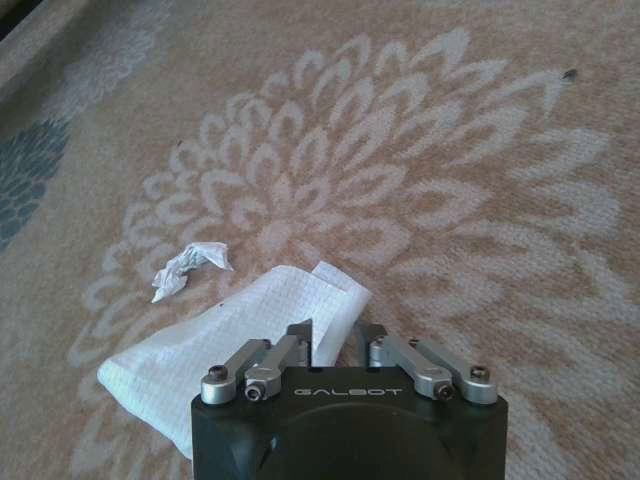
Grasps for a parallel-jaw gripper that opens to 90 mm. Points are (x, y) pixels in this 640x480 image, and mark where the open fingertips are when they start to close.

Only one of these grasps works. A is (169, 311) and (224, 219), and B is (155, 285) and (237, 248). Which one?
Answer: B

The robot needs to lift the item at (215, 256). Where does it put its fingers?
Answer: [[201, 230], [204, 290]]

